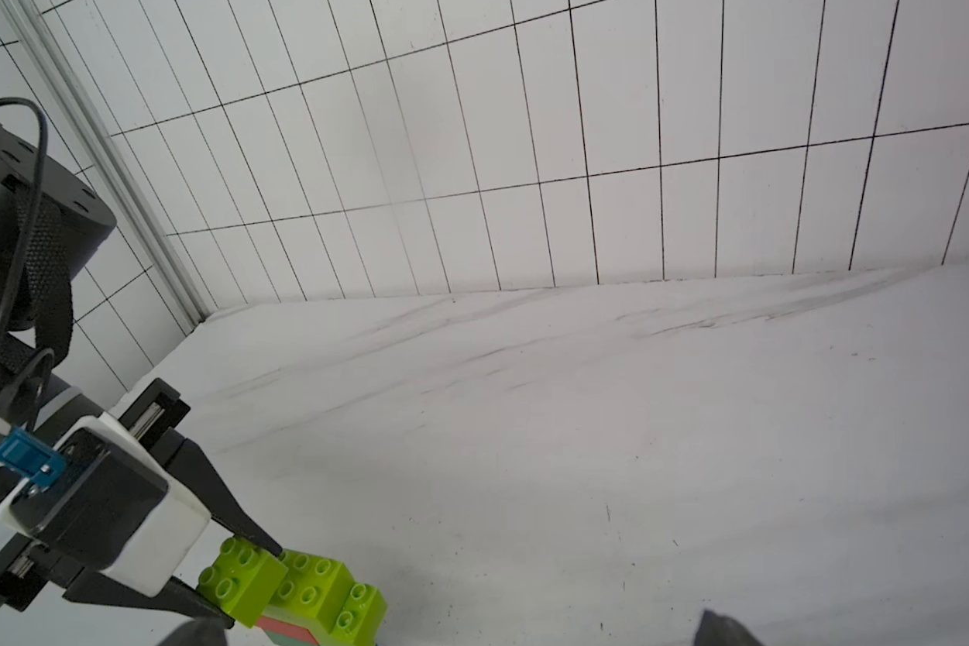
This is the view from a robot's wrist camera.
Q: Could you tell me whether the green toy block seen at (241, 580) would fit into a gap 2.5 inches wide?
A: yes
